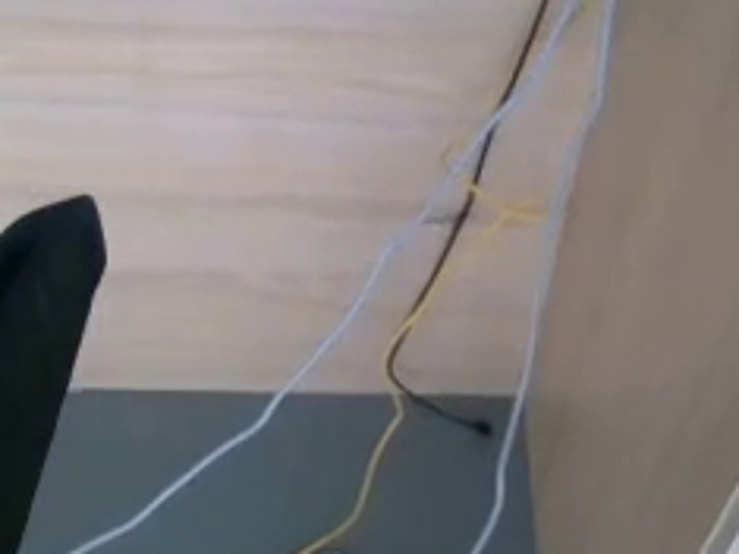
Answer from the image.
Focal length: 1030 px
<question>Camera-to-point at <344, 281> range? Measure in cm. A rough figure will do.</question>
<answer>122 centimetres</answer>
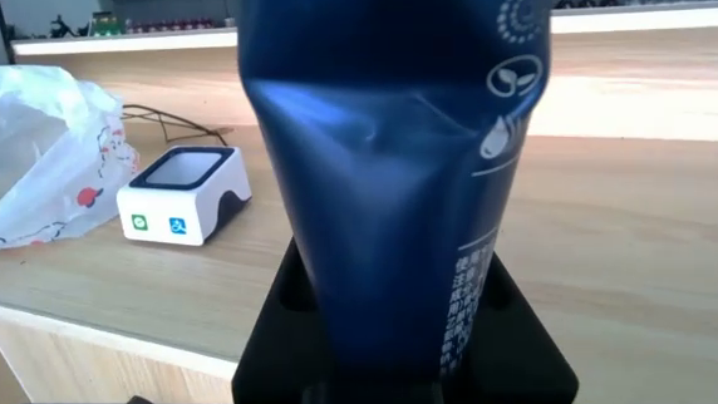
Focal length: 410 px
<question>Camera-to-point at <408, 318> range? Measure in cm. A rough figure will do.</question>
<answer>6 centimetres</answer>
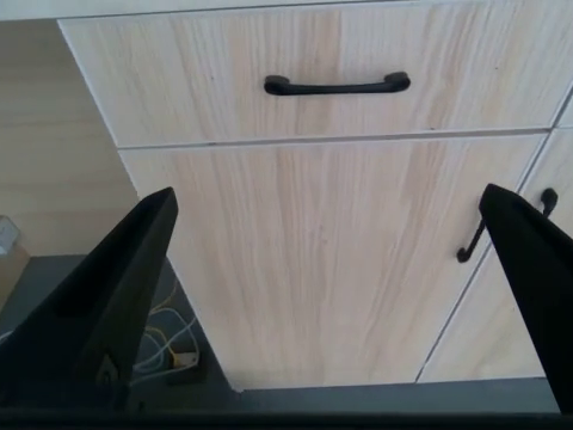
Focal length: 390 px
<question>Camera-to-point at <193, 253> range? Measure in cm. A rough figure will do.</question>
<answer>52 centimetres</answer>
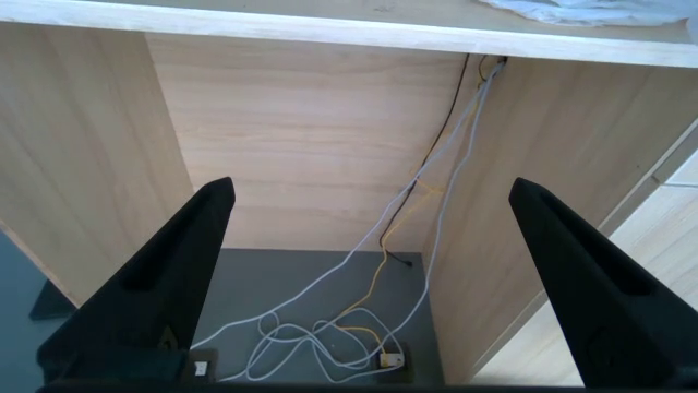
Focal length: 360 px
<question>Camera-to-point at <245, 247> range? Measure in cm. A rough figure will do.</question>
<answer>133 centimetres</answer>
